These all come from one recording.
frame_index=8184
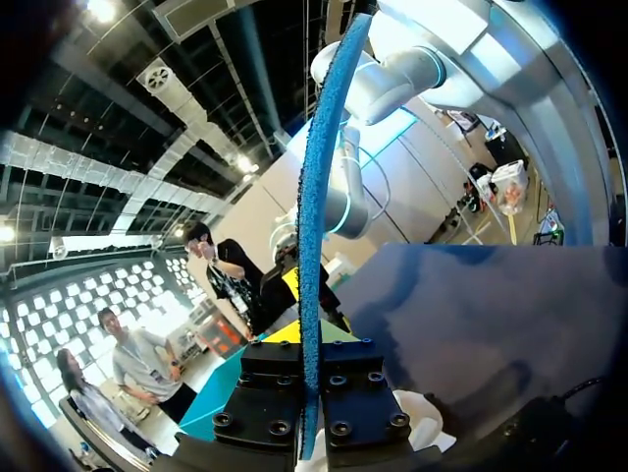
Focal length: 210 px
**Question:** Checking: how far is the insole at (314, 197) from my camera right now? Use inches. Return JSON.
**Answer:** {"answer_in": 2.3}

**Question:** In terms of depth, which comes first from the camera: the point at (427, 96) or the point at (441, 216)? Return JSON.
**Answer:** {"answer": "point at (427, 96)"}

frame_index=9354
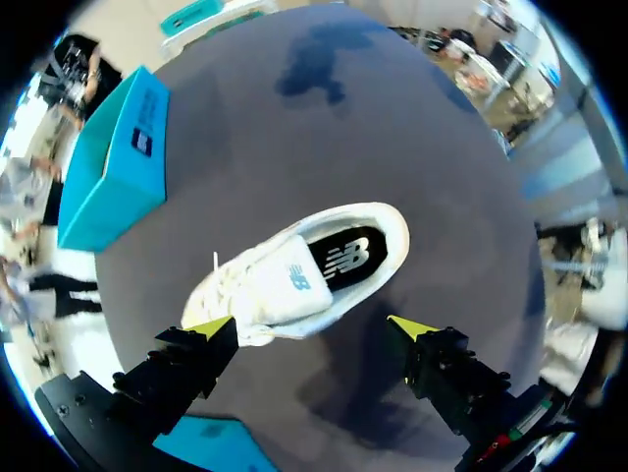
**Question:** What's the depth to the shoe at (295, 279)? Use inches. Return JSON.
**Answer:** {"answer_in": 6.3}

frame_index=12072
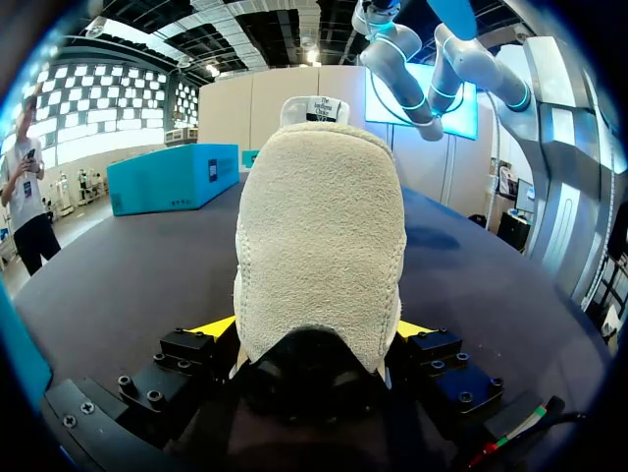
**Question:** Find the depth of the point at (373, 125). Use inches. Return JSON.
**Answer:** {"answer_in": 75.0}

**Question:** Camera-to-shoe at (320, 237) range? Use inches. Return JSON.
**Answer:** {"answer_in": 2.4}

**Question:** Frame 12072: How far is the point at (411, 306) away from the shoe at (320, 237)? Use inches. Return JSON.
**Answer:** {"answer_in": 5.6}

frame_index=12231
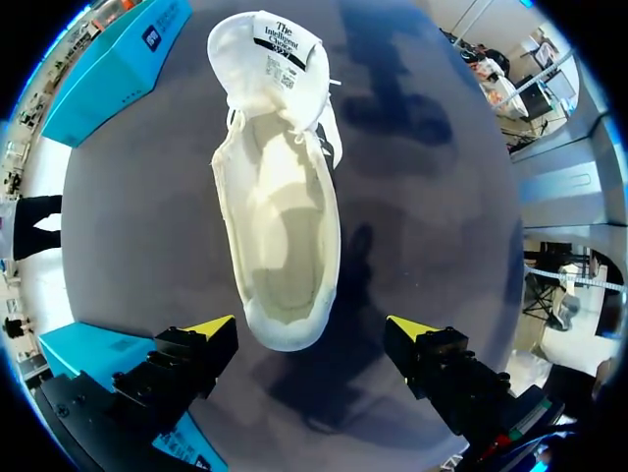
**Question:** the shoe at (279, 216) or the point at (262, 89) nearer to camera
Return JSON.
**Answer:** {"answer": "point at (262, 89)"}

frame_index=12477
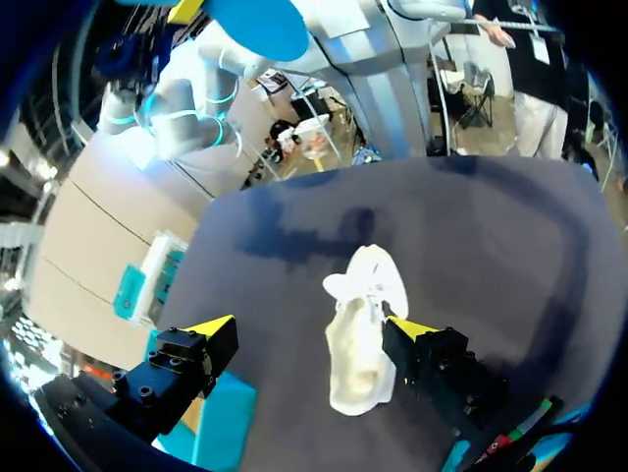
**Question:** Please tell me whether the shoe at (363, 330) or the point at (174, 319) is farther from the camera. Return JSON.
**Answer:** {"answer": "point at (174, 319)"}

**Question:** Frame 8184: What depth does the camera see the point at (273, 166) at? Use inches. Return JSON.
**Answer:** {"answer_in": 84.8}

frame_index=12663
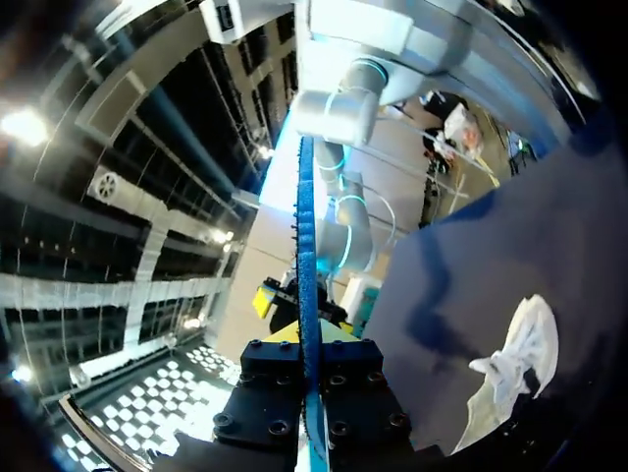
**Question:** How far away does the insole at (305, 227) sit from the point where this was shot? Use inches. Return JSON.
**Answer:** {"answer_in": 3.4}

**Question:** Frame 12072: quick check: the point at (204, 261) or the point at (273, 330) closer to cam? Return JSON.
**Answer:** {"answer": "point at (273, 330)"}

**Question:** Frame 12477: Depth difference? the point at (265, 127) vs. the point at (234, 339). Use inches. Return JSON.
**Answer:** {"answer_in": 99.4}

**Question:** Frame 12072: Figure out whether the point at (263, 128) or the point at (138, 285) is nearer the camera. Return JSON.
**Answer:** {"answer": "point at (138, 285)"}

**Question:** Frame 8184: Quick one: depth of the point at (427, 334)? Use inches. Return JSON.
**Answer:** {"answer_in": 13.1}

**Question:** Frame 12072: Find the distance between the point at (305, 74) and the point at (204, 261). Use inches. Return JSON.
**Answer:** {"answer_in": 94.3}

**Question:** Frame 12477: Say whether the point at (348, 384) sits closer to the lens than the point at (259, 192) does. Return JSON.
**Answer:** {"answer": true}

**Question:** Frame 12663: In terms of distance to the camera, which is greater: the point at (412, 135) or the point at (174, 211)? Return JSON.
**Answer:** {"answer": "point at (174, 211)"}

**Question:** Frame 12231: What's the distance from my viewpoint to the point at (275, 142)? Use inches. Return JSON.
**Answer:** {"answer_in": 7.8}

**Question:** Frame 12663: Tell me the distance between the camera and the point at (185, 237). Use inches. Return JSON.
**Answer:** {"answer_in": 184.5}

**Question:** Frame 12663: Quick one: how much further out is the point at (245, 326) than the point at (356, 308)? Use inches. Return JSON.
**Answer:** {"answer_in": 18.6}

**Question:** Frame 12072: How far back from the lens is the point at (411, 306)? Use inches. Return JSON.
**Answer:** {"answer_in": 6.3}

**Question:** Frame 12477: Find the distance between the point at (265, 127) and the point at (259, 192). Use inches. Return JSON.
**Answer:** {"answer_in": 94.2}

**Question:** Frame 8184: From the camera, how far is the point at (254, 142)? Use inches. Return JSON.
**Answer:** {"answer_in": 237.7}

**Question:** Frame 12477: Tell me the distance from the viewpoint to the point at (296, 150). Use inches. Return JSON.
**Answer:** {"answer_in": 97.4}

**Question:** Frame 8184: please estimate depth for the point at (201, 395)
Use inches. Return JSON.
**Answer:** {"answer_in": 19.3}

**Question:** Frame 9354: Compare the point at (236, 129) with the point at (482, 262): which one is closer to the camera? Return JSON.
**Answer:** {"answer": "point at (482, 262)"}

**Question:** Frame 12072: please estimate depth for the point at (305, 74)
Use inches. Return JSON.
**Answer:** {"answer_in": 68.5}

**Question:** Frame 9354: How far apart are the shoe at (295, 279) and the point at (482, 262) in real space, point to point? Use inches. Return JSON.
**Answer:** {"answer_in": 11.2}

